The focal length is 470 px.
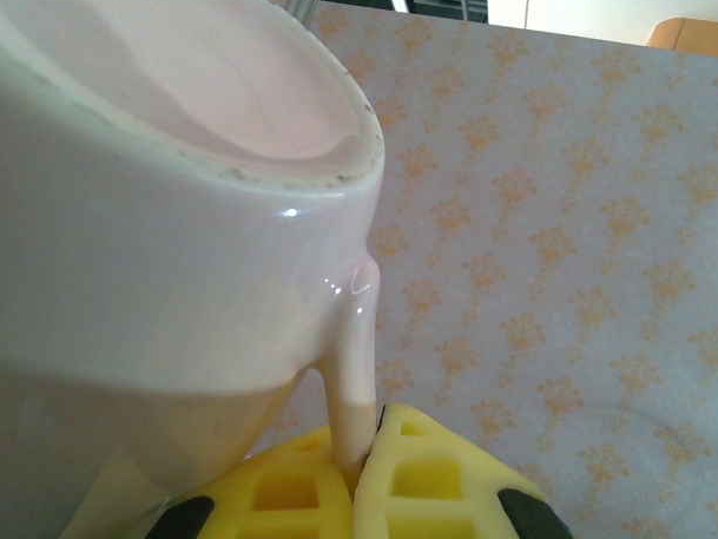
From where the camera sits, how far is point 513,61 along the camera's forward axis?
657mm

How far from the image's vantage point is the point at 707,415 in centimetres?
55.9

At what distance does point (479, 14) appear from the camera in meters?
2.14

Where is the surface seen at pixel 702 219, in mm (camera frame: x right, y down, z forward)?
(425, -61, 576)

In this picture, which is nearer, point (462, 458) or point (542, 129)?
point (462, 458)

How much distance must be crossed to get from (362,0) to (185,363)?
220.6cm

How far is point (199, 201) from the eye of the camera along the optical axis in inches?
1.98

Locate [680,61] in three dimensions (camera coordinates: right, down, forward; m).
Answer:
(0.414, -0.267, 0.597)

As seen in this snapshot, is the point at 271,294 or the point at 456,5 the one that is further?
the point at 456,5

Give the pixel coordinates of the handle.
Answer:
[355, 385]

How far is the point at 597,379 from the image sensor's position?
597mm

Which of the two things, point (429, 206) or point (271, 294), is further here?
point (429, 206)

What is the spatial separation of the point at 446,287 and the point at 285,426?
1.051ft

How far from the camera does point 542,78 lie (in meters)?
0.64

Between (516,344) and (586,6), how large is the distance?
1.86 m

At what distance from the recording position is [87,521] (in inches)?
2.64

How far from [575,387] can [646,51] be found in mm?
450

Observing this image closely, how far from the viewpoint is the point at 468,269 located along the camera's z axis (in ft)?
2.14
